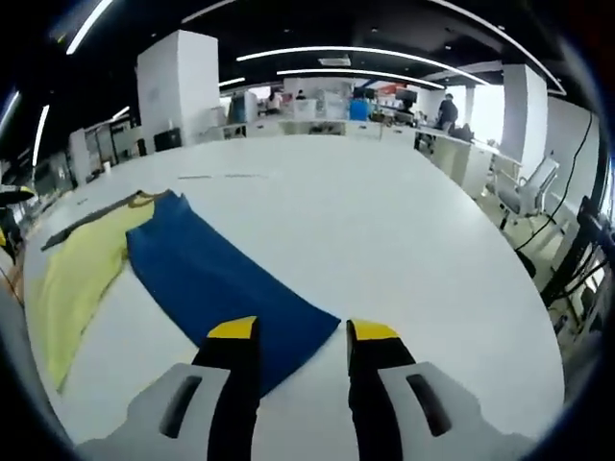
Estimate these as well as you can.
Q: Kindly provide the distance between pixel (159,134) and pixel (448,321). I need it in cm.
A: 321.8
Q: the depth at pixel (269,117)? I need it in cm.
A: 238.9
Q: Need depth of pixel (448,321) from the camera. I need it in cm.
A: 12.3
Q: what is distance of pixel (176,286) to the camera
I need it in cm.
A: 16.8
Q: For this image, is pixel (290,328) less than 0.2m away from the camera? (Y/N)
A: Y.
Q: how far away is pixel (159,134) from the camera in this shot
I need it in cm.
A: 207.7
